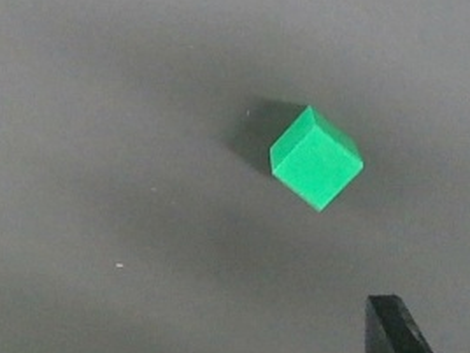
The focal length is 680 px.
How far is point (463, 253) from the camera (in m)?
0.41
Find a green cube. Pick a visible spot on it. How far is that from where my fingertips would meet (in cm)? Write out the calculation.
Where the fingertips would meet: at (169, 342), depth ≈ 16.4 cm
Green cube: at (314, 157), depth ≈ 36.2 cm
Ahead = object depth - fingertip depth = 36.2 - 16.4 = 19.8 cm
Right of the fingertips ≈ 6.5 cm
Down from the fingertips ≈ -2.4 cm
Total distance = √(ahead² + right² + down²) = √(19.8² + 6.5² + (-2.4)²) = 21.0 cm
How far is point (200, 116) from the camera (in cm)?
39.0
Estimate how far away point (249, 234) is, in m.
0.41
